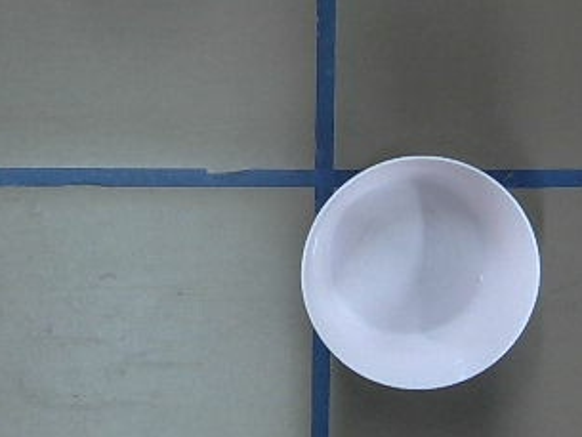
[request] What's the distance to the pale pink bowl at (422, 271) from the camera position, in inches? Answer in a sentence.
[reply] The estimated depth of the pale pink bowl at (422, 271) from the camera is 19.4 inches.
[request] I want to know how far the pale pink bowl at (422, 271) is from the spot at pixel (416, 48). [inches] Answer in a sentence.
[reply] In the real scene, the pale pink bowl at (422, 271) and the spot at pixel (416, 48) are separated by 4.8 inches, point to point.
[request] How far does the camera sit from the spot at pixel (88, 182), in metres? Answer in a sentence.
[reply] In this image, the depth of the spot at pixel (88, 182) is roughly 0.485 metres.
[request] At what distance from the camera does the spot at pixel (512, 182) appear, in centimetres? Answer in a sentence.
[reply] The spot at pixel (512, 182) lies at roughly 48.7 centimetres from the camera.
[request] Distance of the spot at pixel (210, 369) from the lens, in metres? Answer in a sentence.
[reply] From the lens, the spot at pixel (210, 369) is about 0.501 metres away.
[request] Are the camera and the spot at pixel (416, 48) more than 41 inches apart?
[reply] no
